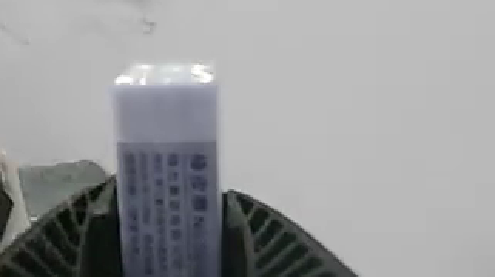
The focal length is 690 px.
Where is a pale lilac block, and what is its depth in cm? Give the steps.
Location: (168, 154)
Endpoints: (122, 249), (219, 245)
Apparent span = √((219 - 122)² + (249 - 245)²) = 97 px
Actual span ≈ 1.6 cm
Depth = focal length × actual span / apparent span = 690 × 1.6 / 97 = 11.4 cm
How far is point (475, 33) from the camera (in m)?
0.46
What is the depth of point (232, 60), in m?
0.60
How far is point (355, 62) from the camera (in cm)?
52.1
